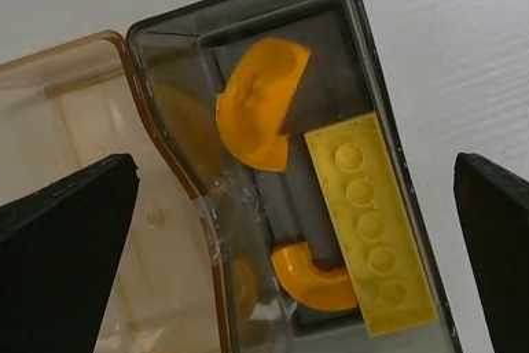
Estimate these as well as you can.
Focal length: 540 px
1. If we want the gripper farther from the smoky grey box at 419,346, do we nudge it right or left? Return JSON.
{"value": "left"}
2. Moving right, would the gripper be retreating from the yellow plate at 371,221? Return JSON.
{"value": false}
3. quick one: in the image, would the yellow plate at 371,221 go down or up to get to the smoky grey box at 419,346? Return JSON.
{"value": "down"}
